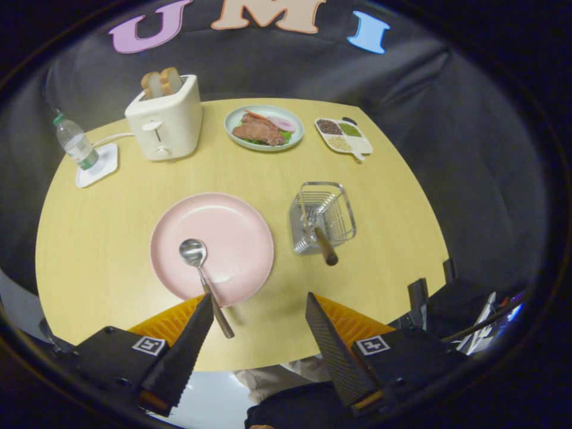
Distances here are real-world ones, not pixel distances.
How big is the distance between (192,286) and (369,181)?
0.48m

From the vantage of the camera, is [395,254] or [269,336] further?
[395,254]

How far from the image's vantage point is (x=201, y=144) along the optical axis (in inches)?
16.03

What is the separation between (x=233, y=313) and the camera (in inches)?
10.38

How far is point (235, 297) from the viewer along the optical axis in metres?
0.27

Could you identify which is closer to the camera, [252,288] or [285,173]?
[252,288]

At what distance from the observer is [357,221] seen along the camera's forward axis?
0.40 metres

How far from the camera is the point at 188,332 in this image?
0.08m

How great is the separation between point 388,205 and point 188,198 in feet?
1.49

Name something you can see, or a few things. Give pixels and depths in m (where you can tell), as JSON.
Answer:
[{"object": "wire cutlery holder", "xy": [323, 217]}, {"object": "yellow table", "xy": [106, 239], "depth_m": 0.256}, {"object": "wooden handle", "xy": [326, 246], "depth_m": 0.231}, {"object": "metal spoon", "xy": [202, 271], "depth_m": 0.281}, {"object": "pink plate", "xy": [232, 229], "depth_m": 0.323}, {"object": "white toaster", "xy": [165, 119], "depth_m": 0.258}]

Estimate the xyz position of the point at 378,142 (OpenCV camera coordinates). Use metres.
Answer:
(0.336, -0.296, 0.598)

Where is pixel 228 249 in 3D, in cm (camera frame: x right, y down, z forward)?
(-9.4, 6.7, 30.8)

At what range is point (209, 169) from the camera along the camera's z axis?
0.38 m

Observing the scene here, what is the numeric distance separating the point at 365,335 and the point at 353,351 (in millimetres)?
17

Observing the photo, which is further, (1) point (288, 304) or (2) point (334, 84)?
(2) point (334, 84)

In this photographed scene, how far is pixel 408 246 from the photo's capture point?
1.348ft

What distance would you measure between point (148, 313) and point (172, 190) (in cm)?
27.0

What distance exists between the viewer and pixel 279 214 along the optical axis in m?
0.37
